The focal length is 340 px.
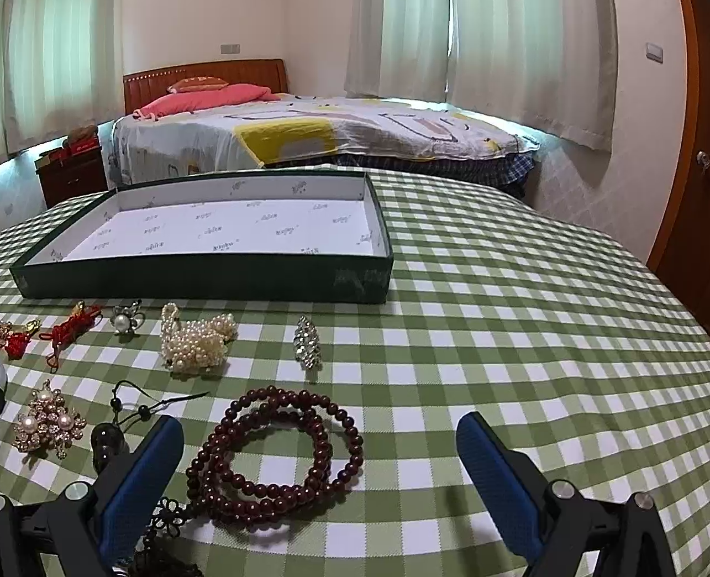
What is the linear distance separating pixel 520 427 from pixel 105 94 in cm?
264.6

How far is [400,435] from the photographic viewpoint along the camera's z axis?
141 mm

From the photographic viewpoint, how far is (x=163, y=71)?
5.988ft

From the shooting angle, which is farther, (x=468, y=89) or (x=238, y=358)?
(x=468, y=89)

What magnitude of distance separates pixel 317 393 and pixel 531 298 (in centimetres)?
19.1

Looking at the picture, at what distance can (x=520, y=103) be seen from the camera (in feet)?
4.18

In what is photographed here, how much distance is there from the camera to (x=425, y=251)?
0.29 m

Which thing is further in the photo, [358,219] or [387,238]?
[358,219]

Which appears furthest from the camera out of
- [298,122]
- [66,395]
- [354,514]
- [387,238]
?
[298,122]

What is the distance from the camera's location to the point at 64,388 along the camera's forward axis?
13.4 cm

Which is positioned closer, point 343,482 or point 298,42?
point 343,482

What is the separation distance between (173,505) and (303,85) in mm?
2977

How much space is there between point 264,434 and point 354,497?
0.05 m

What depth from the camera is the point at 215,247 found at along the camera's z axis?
0.28m

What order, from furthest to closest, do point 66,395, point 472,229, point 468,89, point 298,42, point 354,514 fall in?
point 298,42 > point 468,89 > point 472,229 > point 66,395 > point 354,514

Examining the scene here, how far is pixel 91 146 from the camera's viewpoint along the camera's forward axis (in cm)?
150.1

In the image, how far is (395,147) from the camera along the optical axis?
0.81 metres

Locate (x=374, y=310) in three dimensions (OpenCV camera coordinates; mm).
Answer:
(12, 14, 217)

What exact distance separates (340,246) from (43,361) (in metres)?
0.25

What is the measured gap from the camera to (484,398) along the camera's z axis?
161 mm

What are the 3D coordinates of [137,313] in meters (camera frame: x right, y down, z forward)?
(-0.148, 0.014, 0.197)

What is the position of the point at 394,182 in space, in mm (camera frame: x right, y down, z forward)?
(69, -178, 550)

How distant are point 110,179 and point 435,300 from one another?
2519 millimetres
